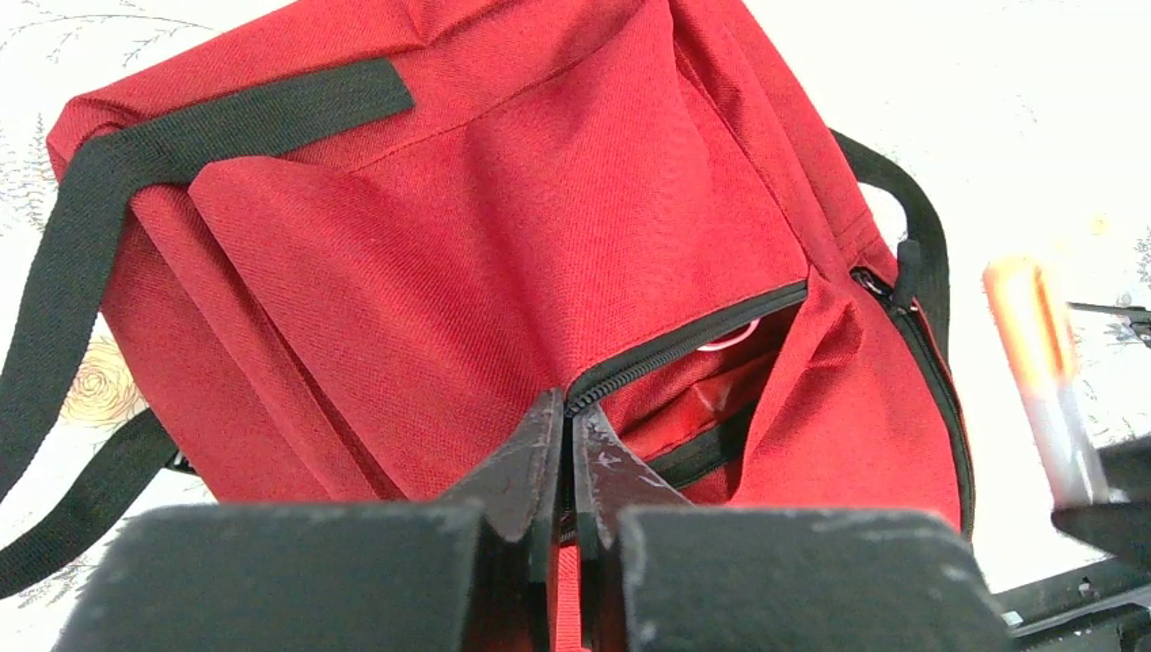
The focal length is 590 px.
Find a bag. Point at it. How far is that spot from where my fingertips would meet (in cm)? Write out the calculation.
Where the fingertips would meet: pixel (569, 406), depth ≈ 14.9 cm
Bag: pixel (425, 209), depth ≈ 24.5 cm
Ahead = object depth - fingertip depth = 24.5 - 14.9 = 9.6 cm
Right of the fingertips ≈ -6.2 cm
Down from the fingertips ≈ -7.0 cm
Total distance = √(ahead² + right² + down²) = √(9.6² + (-6.2)² + (-7.0)²) = 13.4 cm
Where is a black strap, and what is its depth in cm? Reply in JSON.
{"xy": [285, 114], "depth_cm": 24.1}
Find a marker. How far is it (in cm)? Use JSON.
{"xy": [1029, 309], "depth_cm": 18.3}
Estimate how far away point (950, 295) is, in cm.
39.9
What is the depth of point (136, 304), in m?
0.228
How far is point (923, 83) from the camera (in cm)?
40.8
